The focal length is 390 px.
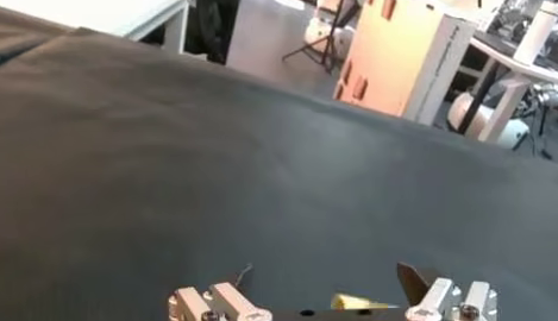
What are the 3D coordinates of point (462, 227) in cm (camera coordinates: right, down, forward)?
(16.4, 6.0, 33.3)

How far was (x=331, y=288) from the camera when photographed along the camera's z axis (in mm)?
238

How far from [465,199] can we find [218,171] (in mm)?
245

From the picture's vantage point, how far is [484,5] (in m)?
2.11

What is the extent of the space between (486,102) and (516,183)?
2.71 m

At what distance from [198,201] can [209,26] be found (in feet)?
5.16

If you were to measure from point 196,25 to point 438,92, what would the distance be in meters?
1.01

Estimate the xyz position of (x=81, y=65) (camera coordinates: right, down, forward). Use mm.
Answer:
(-192, -91, 402)

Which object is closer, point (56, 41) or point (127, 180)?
point (127, 180)

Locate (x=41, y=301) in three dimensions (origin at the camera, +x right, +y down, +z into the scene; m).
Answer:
(-0.111, 0.066, 0.188)

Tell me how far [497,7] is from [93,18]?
6.951ft

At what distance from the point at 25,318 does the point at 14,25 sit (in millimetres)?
378

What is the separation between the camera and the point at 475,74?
3553 millimetres

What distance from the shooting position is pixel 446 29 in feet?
3.42

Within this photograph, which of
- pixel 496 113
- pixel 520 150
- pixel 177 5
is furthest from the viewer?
pixel 520 150

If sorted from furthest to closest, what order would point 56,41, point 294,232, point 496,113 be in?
point 496,113, point 56,41, point 294,232

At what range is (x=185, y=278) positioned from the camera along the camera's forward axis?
0.22 meters

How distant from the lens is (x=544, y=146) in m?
3.24

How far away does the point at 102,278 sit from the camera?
20.6 centimetres

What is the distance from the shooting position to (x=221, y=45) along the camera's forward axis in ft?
6.01

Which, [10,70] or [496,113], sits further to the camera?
[496,113]

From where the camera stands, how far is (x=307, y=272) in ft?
0.80

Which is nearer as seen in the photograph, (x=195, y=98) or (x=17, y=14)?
(x=195, y=98)
